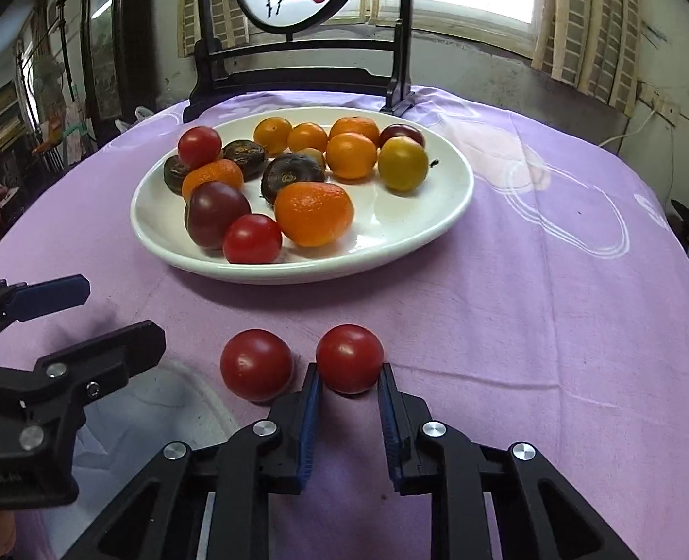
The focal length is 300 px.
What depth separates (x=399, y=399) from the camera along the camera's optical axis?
0.092 metres

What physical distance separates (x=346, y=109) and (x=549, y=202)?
0.224 metres

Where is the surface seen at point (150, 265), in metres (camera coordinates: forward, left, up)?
(0.175, 0.133, 0.011)

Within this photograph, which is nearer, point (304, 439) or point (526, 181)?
point (304, 439)

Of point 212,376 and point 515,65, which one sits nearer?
point 212,376

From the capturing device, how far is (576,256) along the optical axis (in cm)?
17.5

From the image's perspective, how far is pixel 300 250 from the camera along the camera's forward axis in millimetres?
169

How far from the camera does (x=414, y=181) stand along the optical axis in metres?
0.202

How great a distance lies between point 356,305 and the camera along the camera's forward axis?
0.154 metres

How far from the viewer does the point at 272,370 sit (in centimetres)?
10.9

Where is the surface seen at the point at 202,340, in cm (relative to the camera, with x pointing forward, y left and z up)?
(13.8, 7.2, -3.0)

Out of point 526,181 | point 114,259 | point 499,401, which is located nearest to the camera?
point 499,401

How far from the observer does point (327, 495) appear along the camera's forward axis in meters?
0.093

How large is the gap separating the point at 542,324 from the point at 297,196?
15.2cm

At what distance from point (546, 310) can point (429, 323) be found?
7.7 cm

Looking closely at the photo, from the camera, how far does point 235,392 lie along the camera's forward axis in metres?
0.110

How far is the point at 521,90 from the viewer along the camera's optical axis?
0.686 meters

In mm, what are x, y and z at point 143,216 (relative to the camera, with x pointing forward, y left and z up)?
(165, 134, 44)

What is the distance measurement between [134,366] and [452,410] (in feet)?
0.426

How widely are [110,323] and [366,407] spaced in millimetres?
160

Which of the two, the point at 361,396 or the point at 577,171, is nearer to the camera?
the point at 361,396

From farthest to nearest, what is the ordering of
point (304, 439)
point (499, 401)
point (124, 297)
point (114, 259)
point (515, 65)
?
point (515, 65) > point (114, 259) > point (124, 297) > point (499, 401) > point (304, 439)

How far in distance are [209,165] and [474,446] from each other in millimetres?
206
